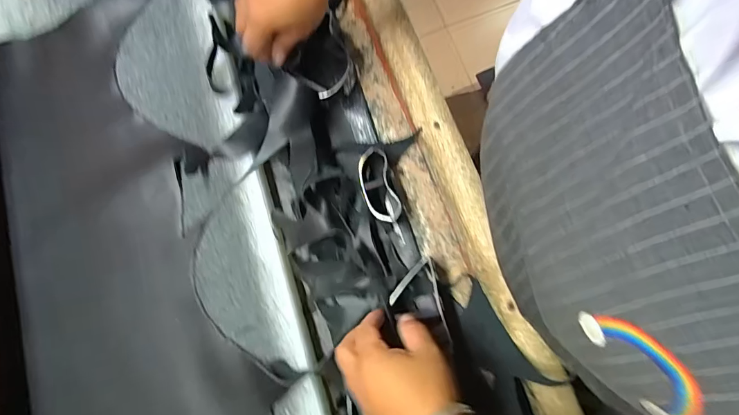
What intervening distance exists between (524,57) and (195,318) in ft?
1.33

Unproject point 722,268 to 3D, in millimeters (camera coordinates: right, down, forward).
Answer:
(140, 24, 162)

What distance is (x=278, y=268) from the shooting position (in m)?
0.45

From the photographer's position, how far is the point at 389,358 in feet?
1.08

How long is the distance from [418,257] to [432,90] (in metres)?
0.18

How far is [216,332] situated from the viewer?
43.9cm

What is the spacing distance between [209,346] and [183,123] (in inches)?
10.35

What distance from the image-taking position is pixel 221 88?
48.9 centimetres

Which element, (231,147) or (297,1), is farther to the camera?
(231,147)

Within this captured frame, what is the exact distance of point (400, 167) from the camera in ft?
1.57

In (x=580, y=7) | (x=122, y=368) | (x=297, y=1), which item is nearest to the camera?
(x=580, y=7)

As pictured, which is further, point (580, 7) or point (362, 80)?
point (362, 80)

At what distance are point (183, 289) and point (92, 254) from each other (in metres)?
0.11

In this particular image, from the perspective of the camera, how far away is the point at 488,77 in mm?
1434

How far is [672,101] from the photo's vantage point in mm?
171

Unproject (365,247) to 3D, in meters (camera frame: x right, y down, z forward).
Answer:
(-0.005, 0.045, 0.452)

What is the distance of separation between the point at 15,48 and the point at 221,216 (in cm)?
39.6

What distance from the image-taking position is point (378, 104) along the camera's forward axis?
1.642ft

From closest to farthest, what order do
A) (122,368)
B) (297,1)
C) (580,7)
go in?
(580,7), (297,1), (122,368)

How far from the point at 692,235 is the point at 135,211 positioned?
0.50m

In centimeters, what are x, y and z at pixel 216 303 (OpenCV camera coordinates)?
(-16.5, 10.5, 44.4)

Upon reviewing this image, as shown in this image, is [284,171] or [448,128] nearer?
[448,128]

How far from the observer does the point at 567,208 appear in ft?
0.74
